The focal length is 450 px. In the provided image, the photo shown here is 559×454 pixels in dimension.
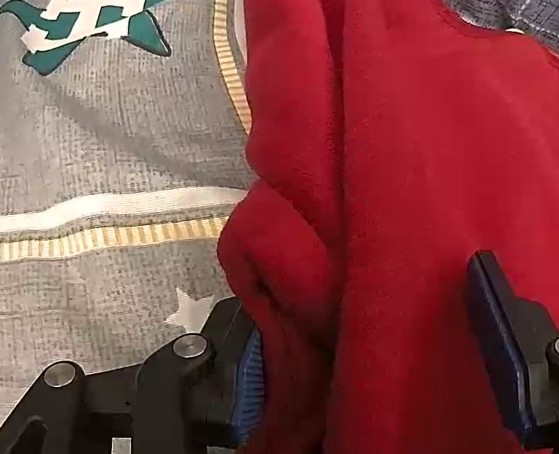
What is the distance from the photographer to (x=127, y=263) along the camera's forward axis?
13.4cm

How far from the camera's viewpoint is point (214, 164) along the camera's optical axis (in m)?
0.159

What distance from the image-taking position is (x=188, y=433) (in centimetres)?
6.7

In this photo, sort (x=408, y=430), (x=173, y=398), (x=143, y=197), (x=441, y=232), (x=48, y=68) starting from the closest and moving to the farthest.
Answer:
1. (x=173, y=398)
2. (x=408, y=430)
3. (x=441, y=232)
4. (x=143, y=197)
5. (x=48, y=68)

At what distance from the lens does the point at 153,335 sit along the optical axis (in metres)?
0.127

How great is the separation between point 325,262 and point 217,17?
146 mm

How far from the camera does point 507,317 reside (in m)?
0.082

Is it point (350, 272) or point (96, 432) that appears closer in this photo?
point (96, 432)

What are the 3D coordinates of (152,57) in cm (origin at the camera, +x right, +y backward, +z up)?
(-5.6, -17.8, 6.8)

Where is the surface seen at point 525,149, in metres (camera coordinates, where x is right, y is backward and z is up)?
(0.085, -0.139, 0.026)

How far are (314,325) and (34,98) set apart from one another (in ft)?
0.446

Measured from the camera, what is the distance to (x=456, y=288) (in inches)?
4.24

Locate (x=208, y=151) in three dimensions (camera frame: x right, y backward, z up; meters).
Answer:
(-0.026, -0.162, 0.027)

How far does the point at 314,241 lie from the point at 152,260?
5.8cm

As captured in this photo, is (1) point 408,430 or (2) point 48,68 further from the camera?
(2) point 48,68

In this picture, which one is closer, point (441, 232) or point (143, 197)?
point (441, 232)

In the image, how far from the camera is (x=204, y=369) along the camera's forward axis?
0.080 m

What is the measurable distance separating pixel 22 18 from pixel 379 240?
194mm

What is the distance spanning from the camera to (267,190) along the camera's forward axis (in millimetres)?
114

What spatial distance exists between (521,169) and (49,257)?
156 mm

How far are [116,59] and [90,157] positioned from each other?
2.03 inches

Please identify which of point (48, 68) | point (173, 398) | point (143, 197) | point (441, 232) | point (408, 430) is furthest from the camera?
point (48, 68)

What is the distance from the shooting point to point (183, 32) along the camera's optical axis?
188mm
